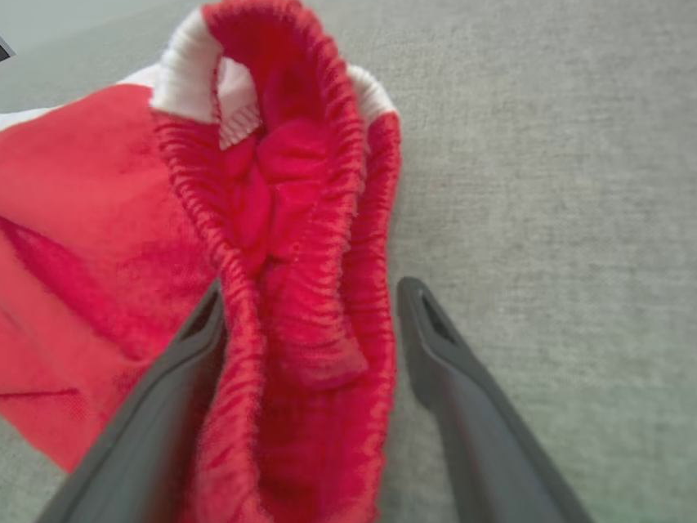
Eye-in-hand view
Prompt: The spot at pixel (565, 81) is how far from the spot at pixel (608, 453)?
A) 51 millimeters
B) 105 millimeters
Response: B) 105 millimeters

Prompt: Give me the range from the camera to the spot at pixel (572, 233).
A) 174 millimeters
B) 95 millimeters
Response: B) 95 millimeters

Prompt: Need depth of the spot at pixel (694, 427) from the camera.
A) 70 millimeters
B) 262 millimeters
C) 135 millimeters
Response: A) 70 millimeters

